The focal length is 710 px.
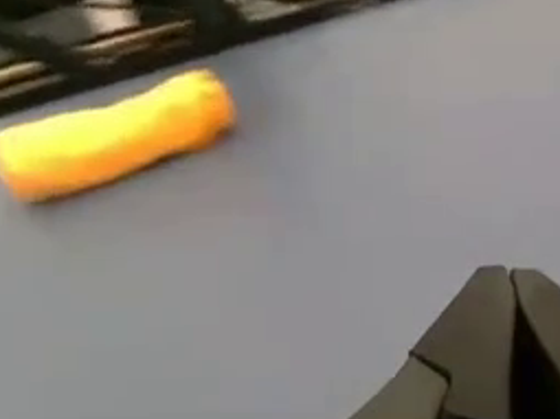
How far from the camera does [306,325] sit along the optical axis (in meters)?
0.338

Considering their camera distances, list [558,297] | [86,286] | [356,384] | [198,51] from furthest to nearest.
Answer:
[198,51] > [86,286] > [356,384] > [558,297]

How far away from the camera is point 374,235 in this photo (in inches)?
15.06

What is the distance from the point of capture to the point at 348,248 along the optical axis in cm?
38.0

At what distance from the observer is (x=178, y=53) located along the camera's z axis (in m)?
0.701

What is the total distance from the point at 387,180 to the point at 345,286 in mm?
96

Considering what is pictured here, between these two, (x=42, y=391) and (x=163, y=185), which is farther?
(x=163, y=185)

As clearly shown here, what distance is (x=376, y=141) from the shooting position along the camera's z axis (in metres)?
0.470

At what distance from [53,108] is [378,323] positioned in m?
0.453

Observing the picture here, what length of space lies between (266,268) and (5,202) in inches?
9.49

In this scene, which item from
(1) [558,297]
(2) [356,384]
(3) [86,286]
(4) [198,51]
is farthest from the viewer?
(4) [198,51]

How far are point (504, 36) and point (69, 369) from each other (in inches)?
16.14

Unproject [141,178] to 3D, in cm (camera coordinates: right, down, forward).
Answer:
(-9.1, -2.2, 51.5)

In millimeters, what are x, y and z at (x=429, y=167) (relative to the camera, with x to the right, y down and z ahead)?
(91, -25, 425)

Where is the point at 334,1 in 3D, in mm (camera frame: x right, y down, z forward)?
(56, -210, 710)

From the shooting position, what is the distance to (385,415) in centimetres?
6.2

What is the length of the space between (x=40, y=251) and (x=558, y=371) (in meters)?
0.436

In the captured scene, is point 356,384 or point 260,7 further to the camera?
point 260,7

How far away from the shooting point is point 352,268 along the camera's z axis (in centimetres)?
36.4

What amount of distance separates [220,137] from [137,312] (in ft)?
0.619

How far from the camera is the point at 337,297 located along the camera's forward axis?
1.148 ft

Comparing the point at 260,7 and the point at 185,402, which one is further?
the point at 260,7

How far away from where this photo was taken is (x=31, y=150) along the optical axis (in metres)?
0.511
